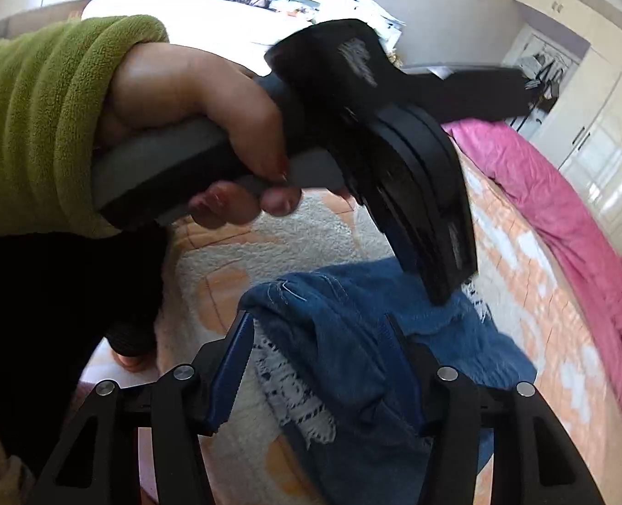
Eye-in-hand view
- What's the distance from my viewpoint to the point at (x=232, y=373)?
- 9 centimeters
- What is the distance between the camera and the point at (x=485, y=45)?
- 198 centimeters
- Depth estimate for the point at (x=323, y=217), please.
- 27 centimeters
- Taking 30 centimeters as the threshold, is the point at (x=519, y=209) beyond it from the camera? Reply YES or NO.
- YES
